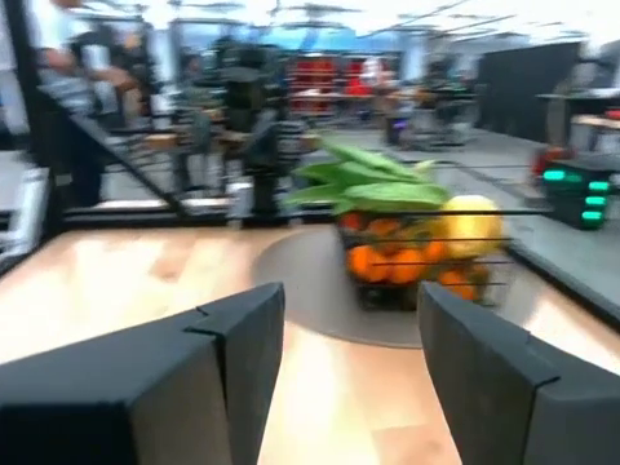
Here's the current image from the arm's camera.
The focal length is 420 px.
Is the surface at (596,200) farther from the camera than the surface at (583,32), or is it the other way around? the surface at (583,32)
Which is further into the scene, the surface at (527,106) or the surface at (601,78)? the surface at (527,106)
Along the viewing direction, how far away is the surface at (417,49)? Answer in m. 4.28m
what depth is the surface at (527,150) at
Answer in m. 4.13m
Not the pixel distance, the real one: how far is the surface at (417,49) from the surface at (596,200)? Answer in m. 2.32m
